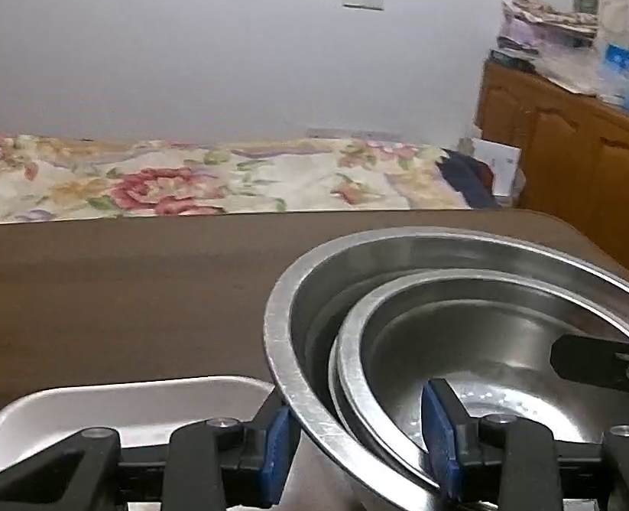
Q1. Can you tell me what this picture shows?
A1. Black gripper fingers with blue pads are in front of nested metal bowls and a metal tray on a brown surface, with floral fabric and a wooden cabinet in the background.

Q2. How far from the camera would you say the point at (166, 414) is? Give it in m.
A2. around 0.260 meters

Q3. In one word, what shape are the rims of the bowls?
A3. Round

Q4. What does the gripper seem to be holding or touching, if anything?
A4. Possibly the rims of the metal bowls

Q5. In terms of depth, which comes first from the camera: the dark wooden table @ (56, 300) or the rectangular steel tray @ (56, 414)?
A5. the rectangular steel tray

